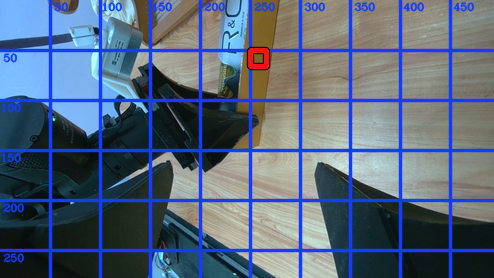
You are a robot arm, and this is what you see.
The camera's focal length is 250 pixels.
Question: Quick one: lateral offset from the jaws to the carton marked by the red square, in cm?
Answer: right 1.6cm

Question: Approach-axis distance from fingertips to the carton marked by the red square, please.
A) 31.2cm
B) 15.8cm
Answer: B

